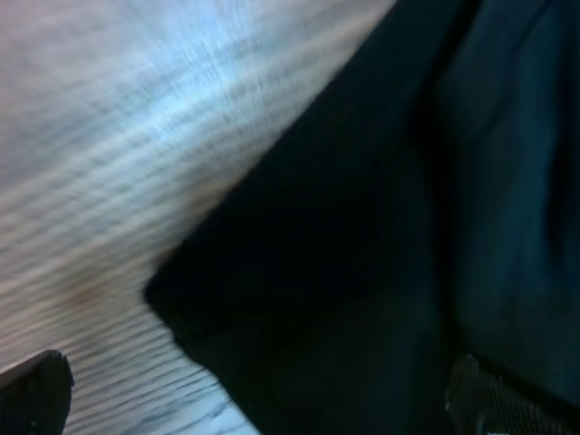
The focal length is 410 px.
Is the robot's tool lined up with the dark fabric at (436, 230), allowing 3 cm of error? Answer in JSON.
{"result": false}
